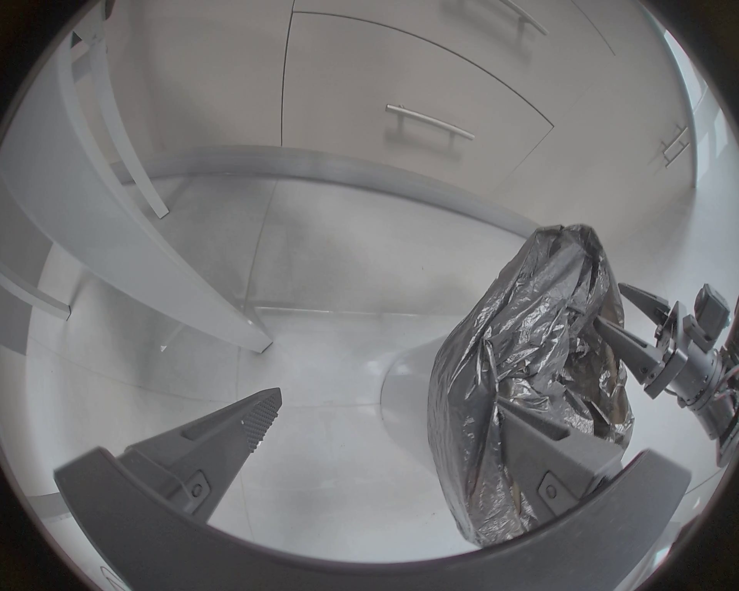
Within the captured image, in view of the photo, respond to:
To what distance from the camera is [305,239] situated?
1.184 ft

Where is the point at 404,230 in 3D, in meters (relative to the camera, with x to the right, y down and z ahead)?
(0.080, -0.151, 0.441)

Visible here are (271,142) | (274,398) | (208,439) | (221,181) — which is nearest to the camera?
(208,439)

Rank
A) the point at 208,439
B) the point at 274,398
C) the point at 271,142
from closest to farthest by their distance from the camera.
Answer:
the point at 208,439 < the point at 274,398 < the point at 271,142

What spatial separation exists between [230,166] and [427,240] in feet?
1.640

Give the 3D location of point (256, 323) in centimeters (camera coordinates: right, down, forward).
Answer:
(-17.5, 4.2, 28.2)

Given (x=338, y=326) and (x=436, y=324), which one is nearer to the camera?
(x=338, y=326)

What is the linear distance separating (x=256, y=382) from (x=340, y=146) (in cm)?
41.0

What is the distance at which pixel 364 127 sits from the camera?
0.887 feet

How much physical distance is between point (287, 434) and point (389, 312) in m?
0.254

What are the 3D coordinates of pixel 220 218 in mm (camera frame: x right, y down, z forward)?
(-298, -156, 325)

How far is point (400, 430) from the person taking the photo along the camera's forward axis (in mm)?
278

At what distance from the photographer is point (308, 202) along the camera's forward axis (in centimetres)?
39.7

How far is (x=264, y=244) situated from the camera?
334mm

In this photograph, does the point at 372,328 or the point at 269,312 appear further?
the point at 372,328

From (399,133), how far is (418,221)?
0.221 metres

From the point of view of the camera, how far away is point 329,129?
0.881 ft

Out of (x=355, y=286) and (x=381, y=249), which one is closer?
(x=355, y=286)

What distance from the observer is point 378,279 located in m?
0.372

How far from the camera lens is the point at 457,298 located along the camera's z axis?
0.411m

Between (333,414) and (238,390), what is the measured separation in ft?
0.467

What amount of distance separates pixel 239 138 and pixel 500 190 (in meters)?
0.553

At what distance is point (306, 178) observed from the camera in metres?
0.424
